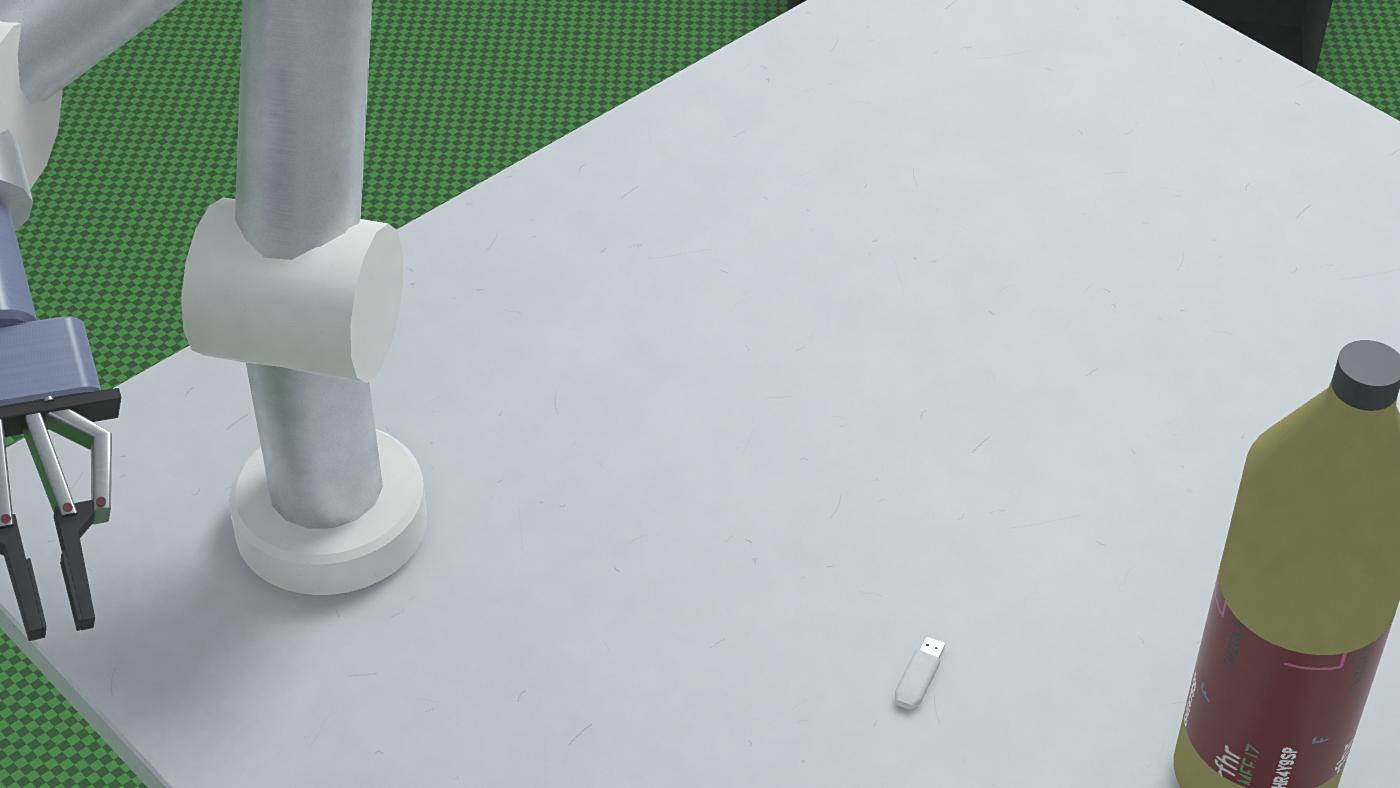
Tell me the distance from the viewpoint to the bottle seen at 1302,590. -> 113 centimeters
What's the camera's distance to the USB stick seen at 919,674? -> 133 centimeters
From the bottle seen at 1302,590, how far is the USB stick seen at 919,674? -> 27 centimeters
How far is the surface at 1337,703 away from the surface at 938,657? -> 24 centimeters
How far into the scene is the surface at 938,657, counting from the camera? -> 134 centimeters
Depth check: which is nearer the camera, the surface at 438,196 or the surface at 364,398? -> The surface at 364,398
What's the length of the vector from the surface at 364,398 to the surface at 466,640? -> 15 centimeters
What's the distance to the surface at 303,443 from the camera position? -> 132 centimeters
